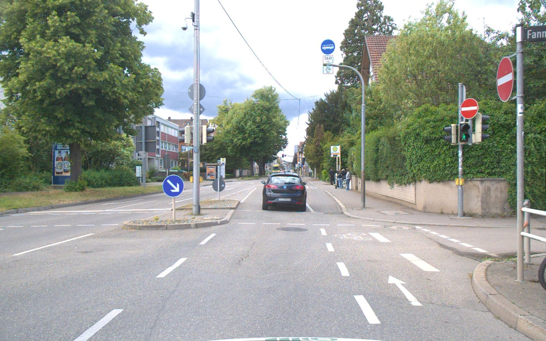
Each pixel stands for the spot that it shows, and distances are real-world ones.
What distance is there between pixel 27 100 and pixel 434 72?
20558 mm

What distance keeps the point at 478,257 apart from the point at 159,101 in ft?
89.4

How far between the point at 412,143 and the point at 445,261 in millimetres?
8651

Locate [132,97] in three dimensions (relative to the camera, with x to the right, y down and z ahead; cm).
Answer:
(-823, -380, 2598)

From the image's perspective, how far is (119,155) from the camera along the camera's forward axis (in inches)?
1657

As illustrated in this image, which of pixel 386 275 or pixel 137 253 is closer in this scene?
pixel 386 275

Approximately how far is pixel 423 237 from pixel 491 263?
3896mm

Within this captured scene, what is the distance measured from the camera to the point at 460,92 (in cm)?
1771

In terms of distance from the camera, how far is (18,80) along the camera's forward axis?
24.3 metres

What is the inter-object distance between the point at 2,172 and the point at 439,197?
1115 inches

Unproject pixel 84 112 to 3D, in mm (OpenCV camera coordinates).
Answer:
(-10944, -2967, 26081)

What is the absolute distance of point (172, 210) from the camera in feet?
60.6

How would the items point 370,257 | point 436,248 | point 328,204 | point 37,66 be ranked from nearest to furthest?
point 370,257 < point 436,248 < point 328,204 < point 37,66

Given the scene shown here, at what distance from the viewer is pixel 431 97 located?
19207mm

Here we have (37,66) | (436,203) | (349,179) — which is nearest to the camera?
(436,203)

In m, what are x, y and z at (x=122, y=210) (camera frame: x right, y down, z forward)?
(-6.60, 1.72, 19.57)

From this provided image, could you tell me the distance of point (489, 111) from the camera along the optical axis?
48.7 feet

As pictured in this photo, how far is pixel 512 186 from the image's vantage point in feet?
47.4

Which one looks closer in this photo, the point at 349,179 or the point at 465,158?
the point at 465,158

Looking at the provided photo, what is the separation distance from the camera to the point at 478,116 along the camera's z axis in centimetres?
1366

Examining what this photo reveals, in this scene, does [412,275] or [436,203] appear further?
[436,203]

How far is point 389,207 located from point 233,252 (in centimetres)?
1120

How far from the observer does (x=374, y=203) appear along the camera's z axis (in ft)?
67.3
